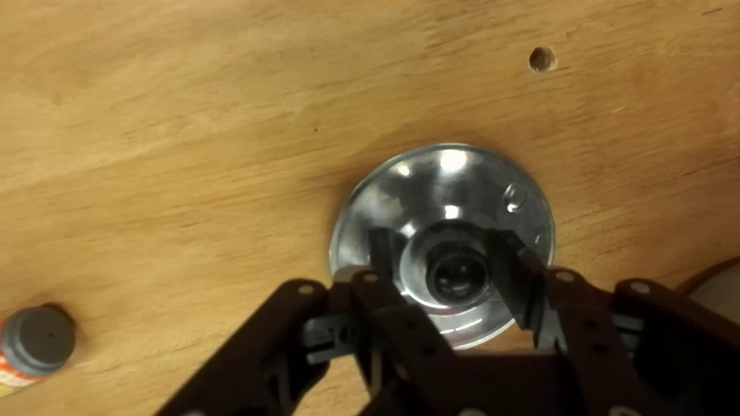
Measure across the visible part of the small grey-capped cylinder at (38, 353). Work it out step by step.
True size ~ 2.9 cm
Edges: (38, 305), (38, 381)
Size in the image = 381 - 305 = 76 px
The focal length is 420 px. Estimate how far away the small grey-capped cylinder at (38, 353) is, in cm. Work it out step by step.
Depth = focal length * true size / size in the image = 420 * 2.9 / 76 = 16.0 cm
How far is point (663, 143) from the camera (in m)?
0.180
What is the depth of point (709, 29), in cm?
16.7
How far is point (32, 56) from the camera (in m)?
0.150
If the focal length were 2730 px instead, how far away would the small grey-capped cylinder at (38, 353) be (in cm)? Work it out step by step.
Depth = focal length * true size / size in the image = 2730 * 2.9 / 76 = 104.2 cm
